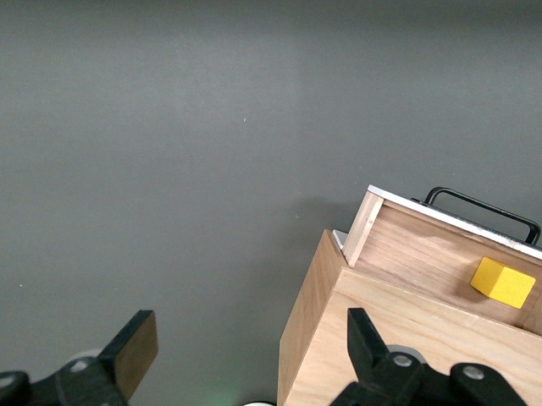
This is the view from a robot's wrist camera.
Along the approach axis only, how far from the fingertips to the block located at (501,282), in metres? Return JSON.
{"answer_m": 0.286}
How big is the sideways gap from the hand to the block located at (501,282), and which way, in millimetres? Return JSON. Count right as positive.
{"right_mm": 329}
